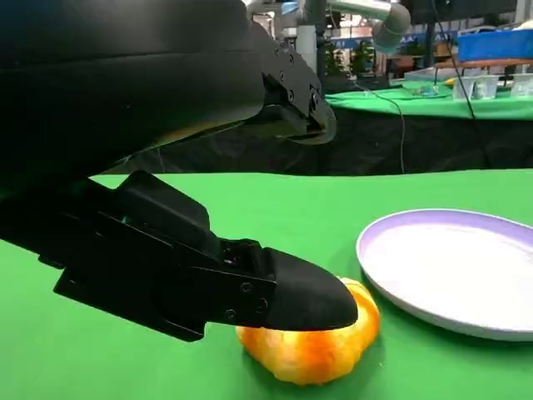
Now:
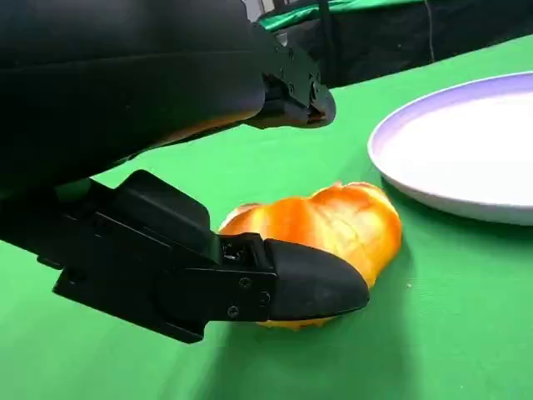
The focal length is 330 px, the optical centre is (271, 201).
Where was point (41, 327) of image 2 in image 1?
[70, 356]
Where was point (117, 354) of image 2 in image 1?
[152, 390]
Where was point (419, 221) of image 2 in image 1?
[388, 317]
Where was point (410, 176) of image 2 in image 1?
[383, 278]
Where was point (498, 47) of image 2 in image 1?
[452, 175]
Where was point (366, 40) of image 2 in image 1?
[350, 133]
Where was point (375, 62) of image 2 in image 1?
[354, 152]
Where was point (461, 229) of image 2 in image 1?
[417, 329]
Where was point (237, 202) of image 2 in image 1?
hidden
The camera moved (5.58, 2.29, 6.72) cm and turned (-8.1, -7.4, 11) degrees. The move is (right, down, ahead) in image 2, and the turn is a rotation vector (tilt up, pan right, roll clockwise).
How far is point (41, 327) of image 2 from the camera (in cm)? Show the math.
Same point in image 1: (70, 356)
Lens distortion: small
Without the rotation = (70, 356) rotated by (8.1, 7.4, -11) degrees = (158, 322)
Parallax in x = 158 − 41 = 117 px
Pixels from centre = 158 − 271 = -113 px
Depth = (focal length × move right − pixels from centre × move ahead) / parallax = (330 × 5.58 − (-113) × 6.72) / 117 = (1841.4 − (-759.36)) / 117 = 2600.76 / 117 = 22.2 cm
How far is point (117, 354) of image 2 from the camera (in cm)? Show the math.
Same point in image 1: (152, 390)
Lens distortion: small
Without the rotation = (152, 390) rotated by (8.1, 7.4, -11) degrees = (234, 341)
Parallax in x = 234 − 117 = 117 px
Pixels from centre = 234 − 271 = -37 px
Depth = (focal length × move right − pixels from centre × move ahead) / parallax = (330 × 5.58 − (-37) × 6.72) / 117 = (1841.4 − (-248.64)) / 117 = 2090.04 / 117 = 17.9 cm
